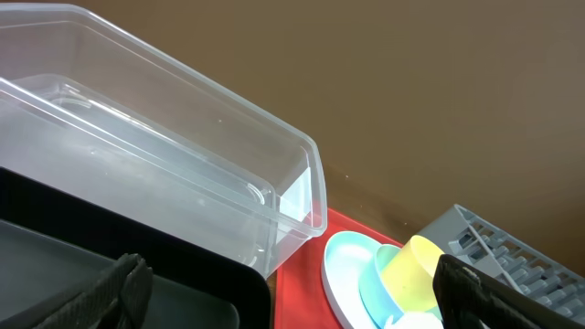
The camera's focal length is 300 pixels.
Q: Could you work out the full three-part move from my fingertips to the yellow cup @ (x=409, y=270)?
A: right: 4.9 in, down: 6.7 in and forward: 6.5 in
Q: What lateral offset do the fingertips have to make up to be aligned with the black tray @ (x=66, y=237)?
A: left: 6.8 in
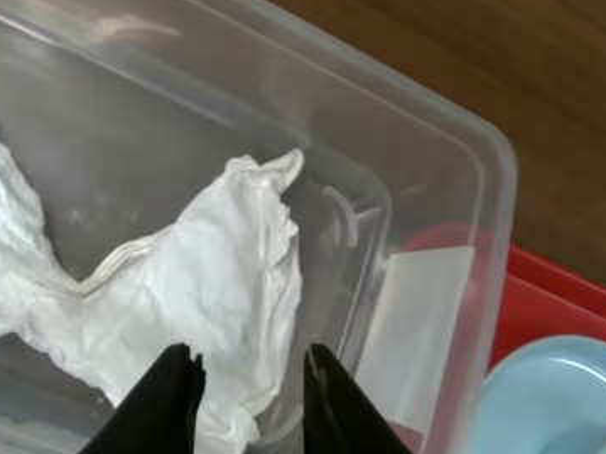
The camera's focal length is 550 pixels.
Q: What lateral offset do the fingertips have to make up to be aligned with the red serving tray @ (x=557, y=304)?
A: right: 7.7 in
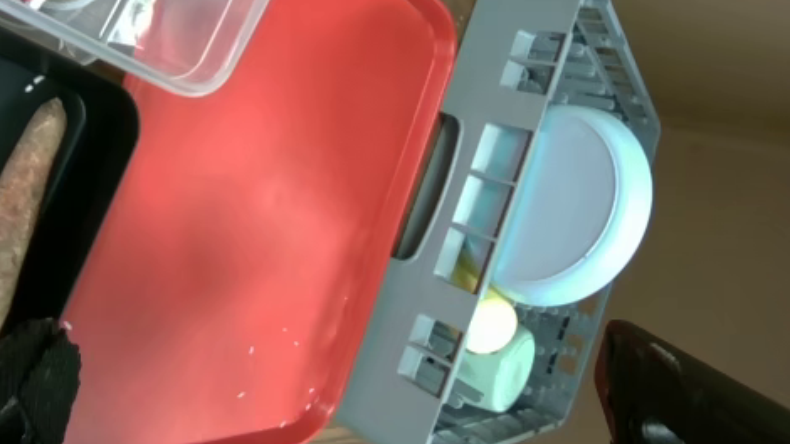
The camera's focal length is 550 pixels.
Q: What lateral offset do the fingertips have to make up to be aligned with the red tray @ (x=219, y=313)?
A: left: 3.3 in
